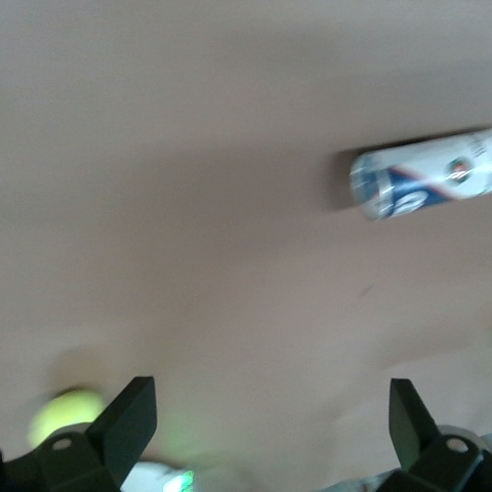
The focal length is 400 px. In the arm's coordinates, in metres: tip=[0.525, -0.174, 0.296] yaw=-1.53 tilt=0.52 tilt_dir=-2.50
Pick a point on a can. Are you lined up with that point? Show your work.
Can: pixel (446, 171)
Going straight down, the gripper lands at: (197, 177)
Offset right in the image ≈ 0.258 m
Offset up in the image ≈ -0.005 m
Image right, in the arm's axes = (cos(yaw), sin(yaw)) = (cos(-1.53), sin(-1.53)) = (0.041, -0.999)
Image up, in the arm's axes = (-sin(yaw), cos(yaw)) = (0.999, 0.041)
Move = offset right · image right + offset up · image up = 0.258 · (0.041, -0.999) + (-0.005) · (0.999, 0.041) = (0.006, -0.258) m
Target = tip + move = (0.525, -0.174) + (0.006, -0.258) = (0.531, -0.432) m
Distance to move = √(0.006² + (-0.258)²) = 0.258 m
Lined up (within 0.02 m)? 0.258 ≥ 0.02, so no
